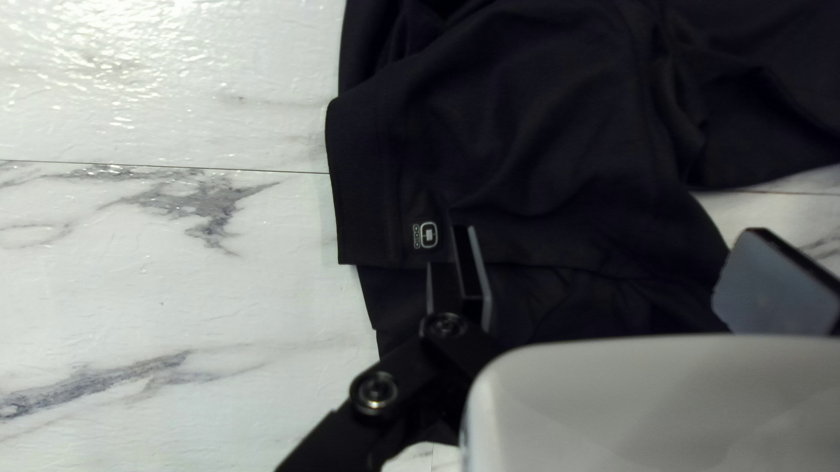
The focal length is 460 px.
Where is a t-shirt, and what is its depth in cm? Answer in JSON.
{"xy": [542, 132], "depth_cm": 24.8}
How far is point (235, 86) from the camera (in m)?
0.26
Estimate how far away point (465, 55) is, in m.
0.24
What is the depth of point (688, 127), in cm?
26.6
